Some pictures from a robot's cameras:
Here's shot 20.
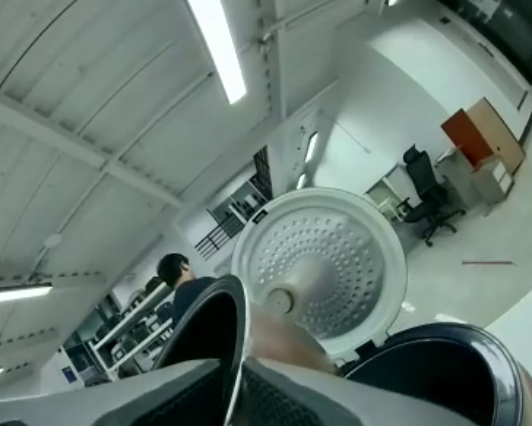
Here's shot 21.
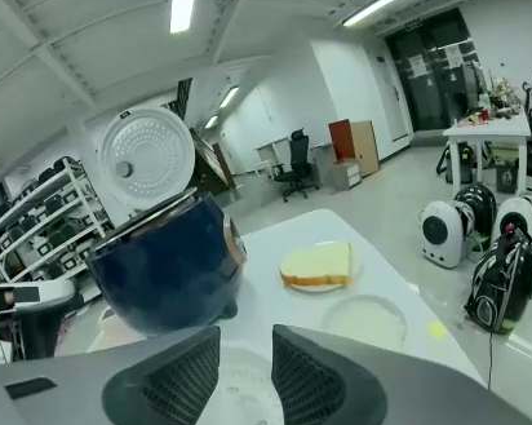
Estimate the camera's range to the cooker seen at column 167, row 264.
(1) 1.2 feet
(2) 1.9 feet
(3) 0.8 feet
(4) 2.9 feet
(3) 0.8 feet
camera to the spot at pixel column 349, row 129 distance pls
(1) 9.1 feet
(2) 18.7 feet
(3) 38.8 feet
(1) 9.1 feet
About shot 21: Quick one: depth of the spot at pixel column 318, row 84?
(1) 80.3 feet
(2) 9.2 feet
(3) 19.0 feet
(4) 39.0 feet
(2) 9.2 feet
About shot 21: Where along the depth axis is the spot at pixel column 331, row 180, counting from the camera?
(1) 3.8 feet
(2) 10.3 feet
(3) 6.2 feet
(2) 10.3 feet
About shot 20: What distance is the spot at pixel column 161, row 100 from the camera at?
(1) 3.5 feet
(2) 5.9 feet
(2) 5.9 feet
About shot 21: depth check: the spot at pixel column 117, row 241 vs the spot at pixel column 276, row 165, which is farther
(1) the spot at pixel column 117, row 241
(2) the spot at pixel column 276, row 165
(2) the spot at pixel column 276, row 165
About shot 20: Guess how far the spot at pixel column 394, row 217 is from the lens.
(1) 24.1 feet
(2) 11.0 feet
(2) 11.0 feet
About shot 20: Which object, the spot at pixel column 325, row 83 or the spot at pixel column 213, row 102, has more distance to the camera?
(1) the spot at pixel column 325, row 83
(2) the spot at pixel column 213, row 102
(1) the spot at pixel column 325, row 83
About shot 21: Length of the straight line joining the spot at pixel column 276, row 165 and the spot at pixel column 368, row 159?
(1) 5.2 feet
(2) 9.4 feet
(1) 5.2 feet
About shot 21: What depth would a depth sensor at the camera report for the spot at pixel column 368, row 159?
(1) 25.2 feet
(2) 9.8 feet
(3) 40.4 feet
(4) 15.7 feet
(2) 9.8 feet
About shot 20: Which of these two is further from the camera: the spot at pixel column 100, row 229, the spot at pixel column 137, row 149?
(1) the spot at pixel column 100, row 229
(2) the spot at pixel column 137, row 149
(1) the spot at pixel column 100, row 229
